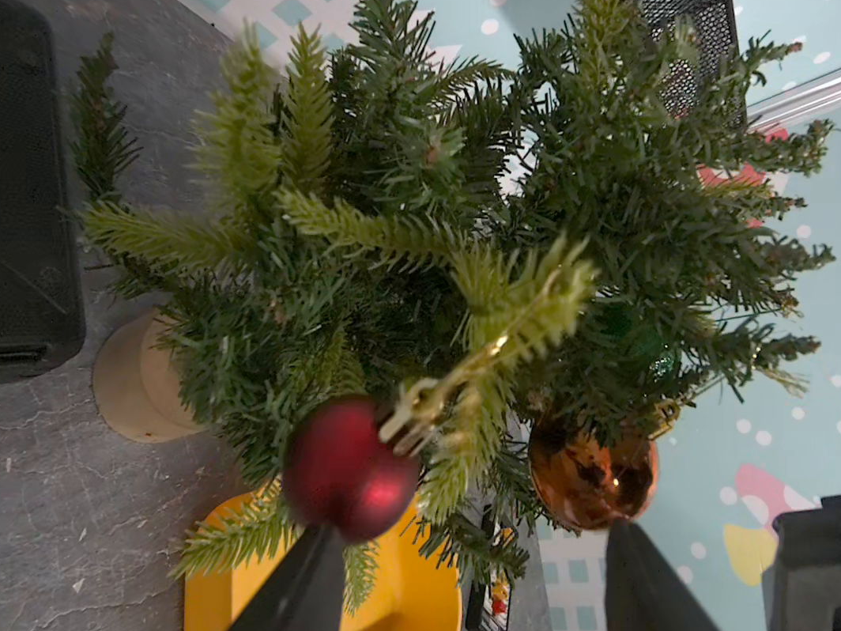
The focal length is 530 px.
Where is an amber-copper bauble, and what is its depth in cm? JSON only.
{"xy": [595, 484], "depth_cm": 18.1}
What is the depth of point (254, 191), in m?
0.149
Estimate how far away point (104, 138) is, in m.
0.209
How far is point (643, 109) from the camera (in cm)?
18.0
